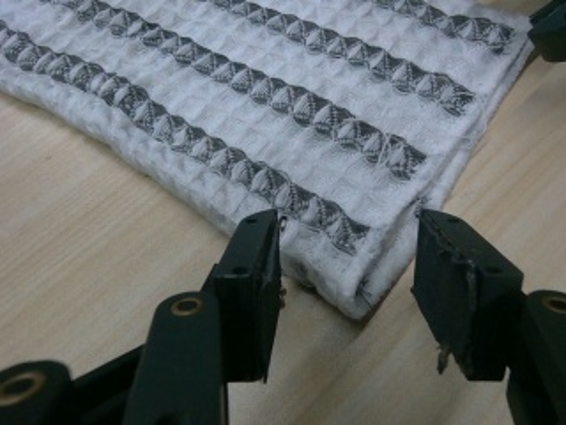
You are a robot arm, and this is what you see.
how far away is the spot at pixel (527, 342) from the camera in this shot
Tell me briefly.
The z-distance from the camera to the spot at pixel (527, 342) is 0.059 m.

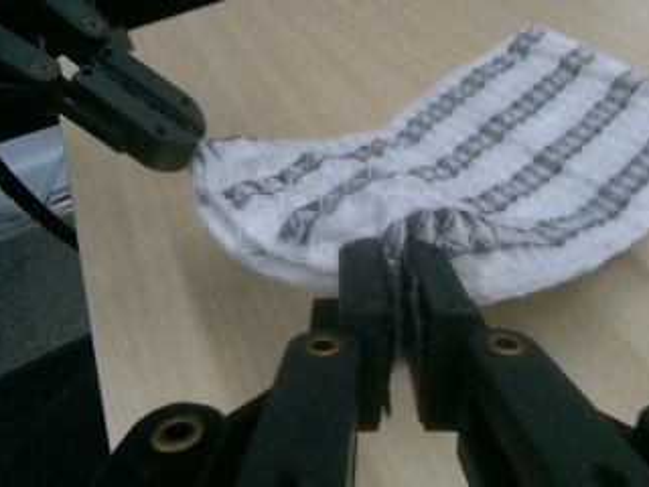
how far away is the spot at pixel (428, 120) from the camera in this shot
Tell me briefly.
The z-distance from the camera to the spot at pixel (428, 120) is 0.247 m.

